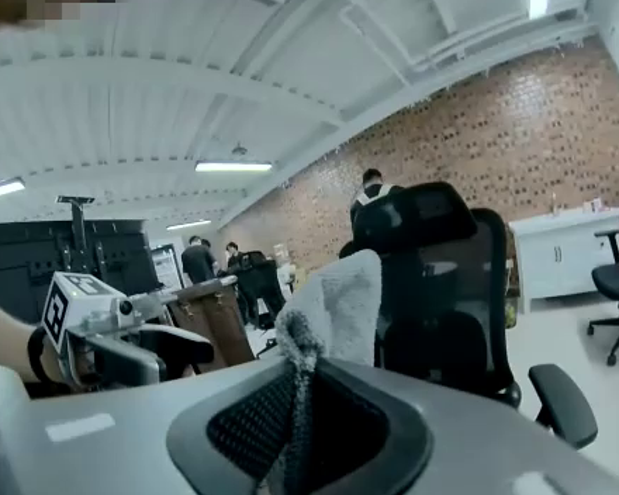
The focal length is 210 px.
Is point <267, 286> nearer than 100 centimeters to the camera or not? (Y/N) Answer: N
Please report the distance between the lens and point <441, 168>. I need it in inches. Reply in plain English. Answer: Point <441, 168> is at a depth of 84.7 inches.
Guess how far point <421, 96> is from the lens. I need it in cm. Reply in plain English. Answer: From the viewpoint of this photo, point <421, 96> is 205.8 centimeters away.
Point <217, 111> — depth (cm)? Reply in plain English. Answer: The distance from the camera to point <217, 111> is 208.9 centimeters.
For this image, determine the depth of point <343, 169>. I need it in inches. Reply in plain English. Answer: The depth of point <343, 169> is 119.4 inches.
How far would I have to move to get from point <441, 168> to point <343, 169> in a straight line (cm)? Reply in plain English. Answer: A straight line from point <441, 168> to point <343, 169> would be 136.2 centimeters long.
